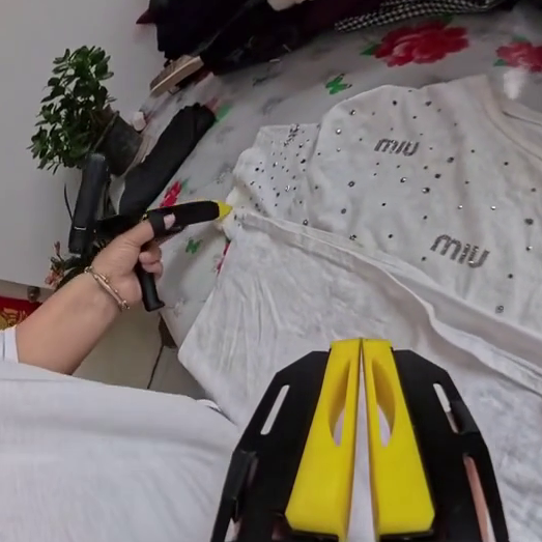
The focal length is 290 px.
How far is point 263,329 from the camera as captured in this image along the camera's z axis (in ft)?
1.031

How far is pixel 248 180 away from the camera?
0.444 meters

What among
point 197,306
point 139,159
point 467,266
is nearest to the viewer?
point 467,266

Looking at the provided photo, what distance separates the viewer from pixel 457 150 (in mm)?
230

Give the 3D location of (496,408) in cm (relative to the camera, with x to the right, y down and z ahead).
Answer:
(15.3, 8.8, 14.1)

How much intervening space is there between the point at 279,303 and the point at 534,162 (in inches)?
11.17

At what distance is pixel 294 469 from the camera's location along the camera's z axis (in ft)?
0.199

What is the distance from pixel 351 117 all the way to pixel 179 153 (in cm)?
46.3

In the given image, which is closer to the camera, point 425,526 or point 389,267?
point 425,526

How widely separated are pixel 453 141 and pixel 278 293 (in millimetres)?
237

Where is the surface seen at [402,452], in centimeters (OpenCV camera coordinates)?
(3.2, 4.5, 5.7)

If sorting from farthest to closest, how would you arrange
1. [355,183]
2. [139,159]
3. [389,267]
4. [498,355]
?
[139,159] > [355,183] > [389,267] > [498,355]

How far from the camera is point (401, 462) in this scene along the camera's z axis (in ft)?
0.179

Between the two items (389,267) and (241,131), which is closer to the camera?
(389,267)

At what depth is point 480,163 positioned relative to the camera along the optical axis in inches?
8.36

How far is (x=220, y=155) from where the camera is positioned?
21.65 inches

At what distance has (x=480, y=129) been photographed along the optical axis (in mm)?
222

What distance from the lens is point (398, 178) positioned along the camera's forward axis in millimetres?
264

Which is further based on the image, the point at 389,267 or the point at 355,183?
the point at 355,183

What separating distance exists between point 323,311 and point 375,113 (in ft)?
0.780

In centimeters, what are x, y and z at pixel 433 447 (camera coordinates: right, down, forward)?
(4.0, 4.4, 5.6)

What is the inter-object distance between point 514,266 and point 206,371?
1.142 feet

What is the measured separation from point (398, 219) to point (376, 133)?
119mm
